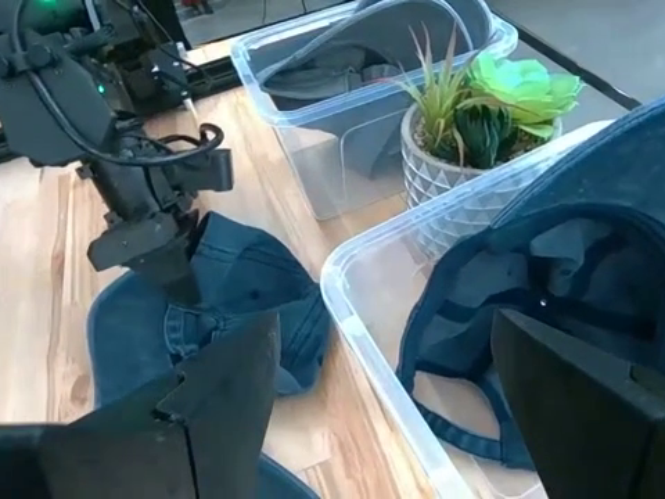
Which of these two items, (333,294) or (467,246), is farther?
(467,246)

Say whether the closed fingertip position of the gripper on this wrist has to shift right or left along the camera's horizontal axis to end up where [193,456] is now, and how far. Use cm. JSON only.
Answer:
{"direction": "left", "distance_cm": 3.4}

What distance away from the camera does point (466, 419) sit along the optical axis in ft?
1.068

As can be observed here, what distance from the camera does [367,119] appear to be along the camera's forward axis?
416mm

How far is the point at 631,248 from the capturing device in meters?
0.295

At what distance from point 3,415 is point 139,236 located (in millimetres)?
228

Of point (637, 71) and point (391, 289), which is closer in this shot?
point (391, 289)

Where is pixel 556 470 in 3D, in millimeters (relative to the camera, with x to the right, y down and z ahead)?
(41, 40, 79)

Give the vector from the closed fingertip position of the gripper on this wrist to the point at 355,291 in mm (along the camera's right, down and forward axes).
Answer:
(-1, 7, 167)

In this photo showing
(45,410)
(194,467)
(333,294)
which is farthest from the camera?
(45,410)

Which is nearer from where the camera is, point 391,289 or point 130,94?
point 391,289

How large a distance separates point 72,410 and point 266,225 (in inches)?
10.07

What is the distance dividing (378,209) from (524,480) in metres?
0.297

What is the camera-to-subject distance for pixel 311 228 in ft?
1.654

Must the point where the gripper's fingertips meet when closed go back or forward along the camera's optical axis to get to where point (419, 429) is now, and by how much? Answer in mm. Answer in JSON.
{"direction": "forward", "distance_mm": 90}

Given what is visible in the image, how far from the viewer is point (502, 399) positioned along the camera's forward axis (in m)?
0.323

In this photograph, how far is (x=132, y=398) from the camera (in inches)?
2.59

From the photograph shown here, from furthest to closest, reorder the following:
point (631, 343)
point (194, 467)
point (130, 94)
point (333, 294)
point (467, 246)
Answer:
1. point (130, 94)
2. point (631, 343)
3. point (467, 246)
4. point (333, 294)
5. point (194, 467)

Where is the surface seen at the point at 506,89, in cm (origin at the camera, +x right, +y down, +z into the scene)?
(13.2, -12.1, 33.4)

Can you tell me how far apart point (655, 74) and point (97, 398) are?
95.33 inches

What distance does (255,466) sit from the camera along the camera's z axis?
0.291ft

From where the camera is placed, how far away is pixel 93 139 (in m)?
0.311

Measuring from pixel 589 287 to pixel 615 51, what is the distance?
2.325m

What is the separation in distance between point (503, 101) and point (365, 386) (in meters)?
0.247

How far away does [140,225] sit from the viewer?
0.345 m

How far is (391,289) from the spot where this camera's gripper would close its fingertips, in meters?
0.197

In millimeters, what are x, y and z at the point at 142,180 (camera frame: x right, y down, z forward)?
(-145, -52, 349)
